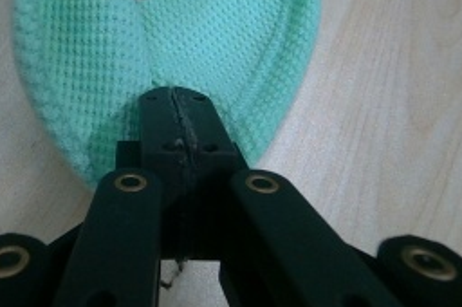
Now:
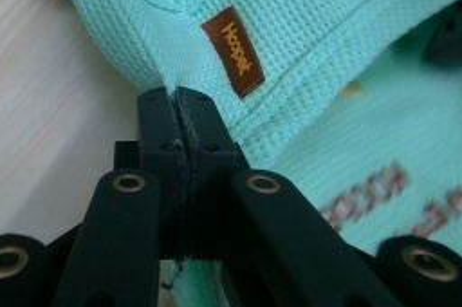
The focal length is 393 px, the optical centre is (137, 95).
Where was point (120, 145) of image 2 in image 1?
on the gripper
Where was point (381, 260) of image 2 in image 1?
on the gripper
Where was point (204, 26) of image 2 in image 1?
out of view
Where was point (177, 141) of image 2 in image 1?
on the gripper
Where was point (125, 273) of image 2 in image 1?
on the gripper
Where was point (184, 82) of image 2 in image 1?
moved
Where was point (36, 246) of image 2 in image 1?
on the gripper
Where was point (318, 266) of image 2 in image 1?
on the gripper
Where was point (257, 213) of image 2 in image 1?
on the gripper
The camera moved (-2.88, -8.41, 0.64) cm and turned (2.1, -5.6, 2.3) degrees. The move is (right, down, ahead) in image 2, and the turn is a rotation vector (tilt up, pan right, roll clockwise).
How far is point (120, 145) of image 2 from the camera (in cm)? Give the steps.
Match in image 1: it moves with the camera, so can't triangulate
Depth by eye ≈ 9.7 cm
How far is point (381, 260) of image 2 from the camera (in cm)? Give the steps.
Match in image 1: it moves with the camera, so can't triangulate
Depth by eye ≈ 5.8 cm
